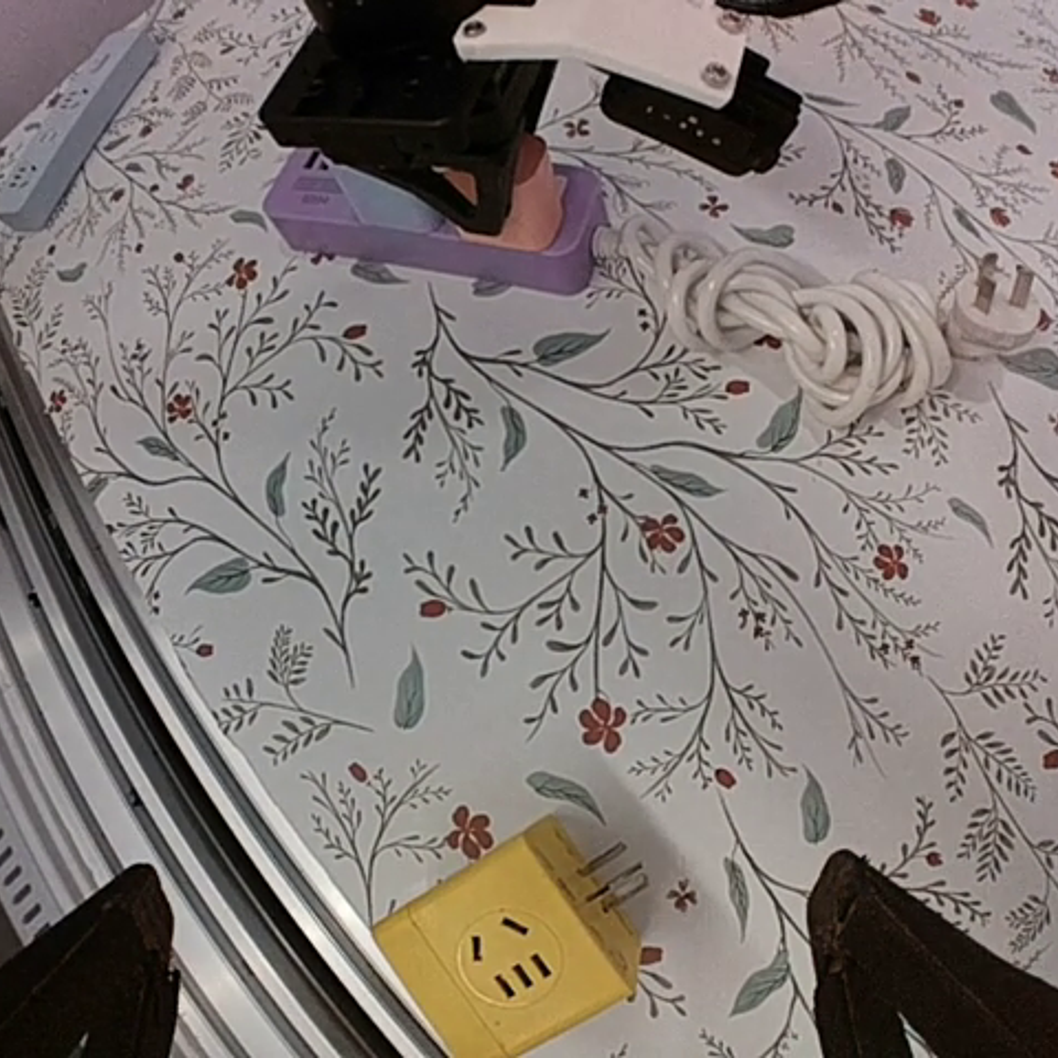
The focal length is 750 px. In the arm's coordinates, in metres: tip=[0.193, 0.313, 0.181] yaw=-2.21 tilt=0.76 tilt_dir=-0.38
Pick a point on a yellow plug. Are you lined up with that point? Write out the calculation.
Yellow plug: pixel (519, 948)
Going straight down, the gripper lands at: (607, 807)
Error right in the image ≈ -0.020 m
Error up in the image ≈ -0.036 m
Image right, in the arm's axes = (cos(yaw), sin(yaw)) = (cos(-2.21), sin(-2.21)) = (-0.597, -0.803)
Image up, in the arm's axes = (-sin(yaw), cos(yaw)) = (0.803, -0.597)
Move = error right · image right + error up · image up = -0.020 · (-0.597, -0.803) + (-0.036) · (0.803, -0.597) = (-0.017, 0.038) m
Target = tip + move = (0.193, 0.313) + (-0.017, 0.038) = (0.176, 0.351) m
Length of the move = √((-0.017)² + 0.038²) = 0.042 m
Lined up (within 0.02 m)? 0.042 ≥ 0.02, so no
